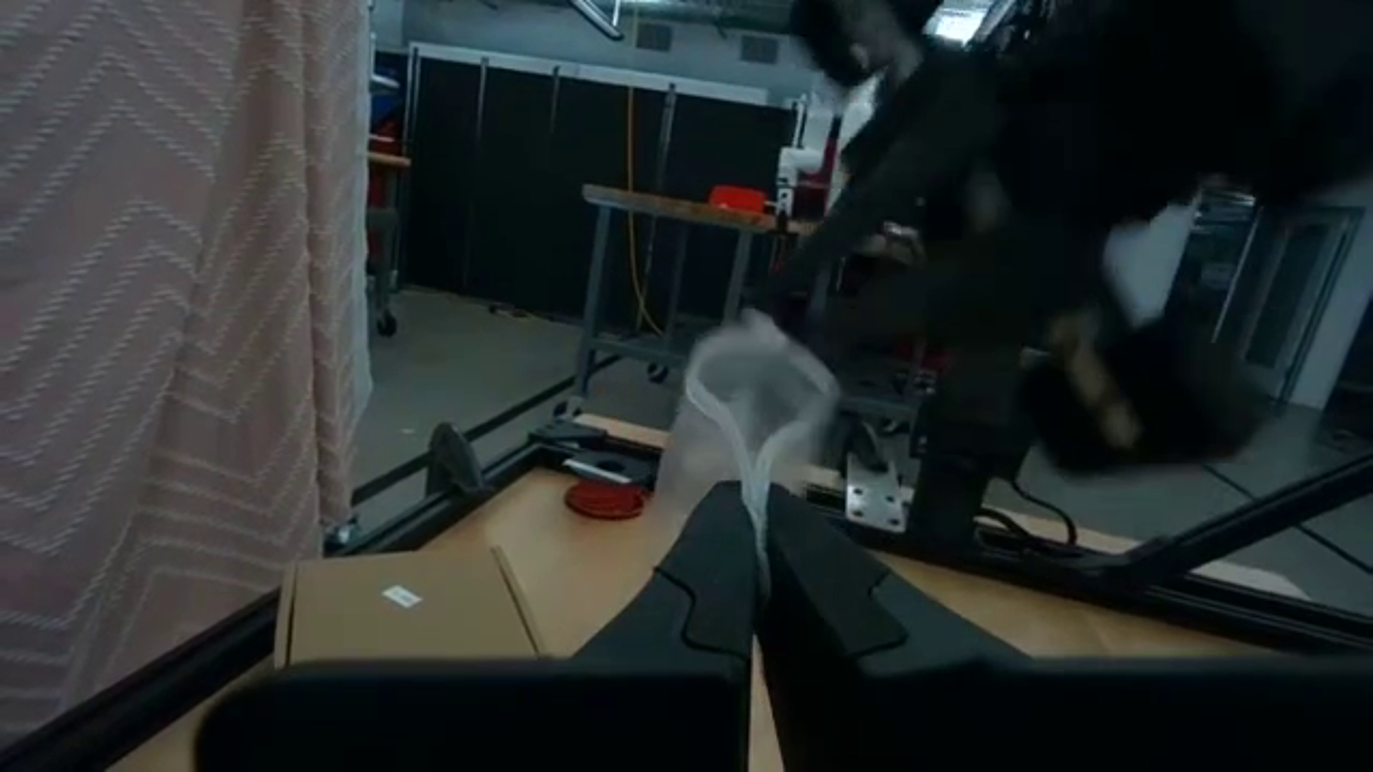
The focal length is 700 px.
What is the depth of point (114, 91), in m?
0.80
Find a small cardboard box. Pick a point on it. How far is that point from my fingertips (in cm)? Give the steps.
Where the fingertips would meet: at (755, 513), depth ~ 11.0 cm
Small cardboard box: at (425, 603), depth ~ 32.0 cm
Ahead = object depth - fingertip depth = 32.0 - 11.0 = 21.0 cm
Right of the fingertips ~ -13.3 cm
Down from the fingertips ~ 7.9 cm
Straight-line distance = sqrt(ahead**2 + right**2 + down**2) = sqrt(21.0**2 + (-13.3)**2 + 7.9**2) = 26.1 cm
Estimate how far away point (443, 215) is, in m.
4.60
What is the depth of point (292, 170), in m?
1.03
